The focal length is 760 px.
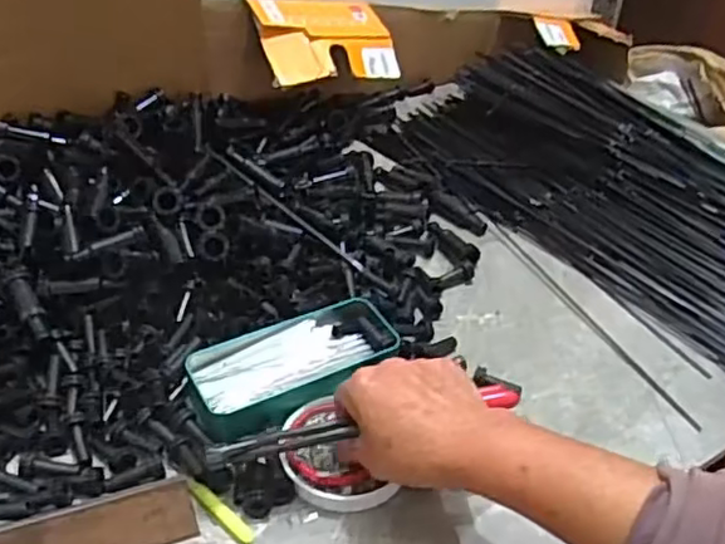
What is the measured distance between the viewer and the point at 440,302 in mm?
663

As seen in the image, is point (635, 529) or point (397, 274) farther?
point (397, 274)

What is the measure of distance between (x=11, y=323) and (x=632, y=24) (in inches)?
88.36

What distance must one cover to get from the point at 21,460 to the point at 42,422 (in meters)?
0.032

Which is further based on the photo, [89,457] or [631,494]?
[89,457]

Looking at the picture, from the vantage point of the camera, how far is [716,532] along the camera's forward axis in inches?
12.63

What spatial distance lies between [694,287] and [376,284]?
0.298 m

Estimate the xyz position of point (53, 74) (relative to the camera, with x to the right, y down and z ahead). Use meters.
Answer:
(-0.318, -0.203, 0.787)

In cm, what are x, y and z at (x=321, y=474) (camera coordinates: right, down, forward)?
(-2.8, 13.7, 50.8)

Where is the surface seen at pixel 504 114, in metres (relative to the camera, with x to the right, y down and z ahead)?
(0.166, -0.183, 0.886)

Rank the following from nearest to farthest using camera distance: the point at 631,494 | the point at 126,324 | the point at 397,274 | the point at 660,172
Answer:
the point at 631,494 → the point at 126,324 → the point at 397,274 → the point at 660,172

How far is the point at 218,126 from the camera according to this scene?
82.5 cm

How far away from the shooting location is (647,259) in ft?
2.381

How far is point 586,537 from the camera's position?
0.356 metres

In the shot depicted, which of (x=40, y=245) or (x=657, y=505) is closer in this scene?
(x=657, y=505)

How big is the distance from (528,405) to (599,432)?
0.055 m

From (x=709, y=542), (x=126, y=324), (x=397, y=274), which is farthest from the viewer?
(x=397, y=274)

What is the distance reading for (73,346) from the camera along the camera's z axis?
1.930ft

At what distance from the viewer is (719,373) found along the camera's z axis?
0.615m

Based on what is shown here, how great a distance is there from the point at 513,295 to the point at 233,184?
0.290 metres

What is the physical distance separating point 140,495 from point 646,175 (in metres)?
0.594

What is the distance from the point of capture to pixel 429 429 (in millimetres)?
421

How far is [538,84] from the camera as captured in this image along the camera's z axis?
3.079 feet
